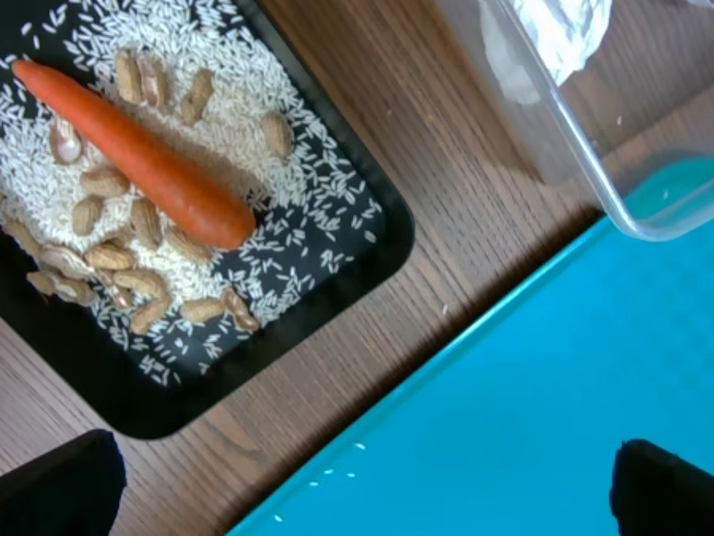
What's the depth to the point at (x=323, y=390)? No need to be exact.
around 31 cm
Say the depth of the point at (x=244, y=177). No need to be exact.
around 27 cm
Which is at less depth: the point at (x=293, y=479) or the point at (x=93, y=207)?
the point at (x=93, y=207)
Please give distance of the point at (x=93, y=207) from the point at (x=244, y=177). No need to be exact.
around 8 cm
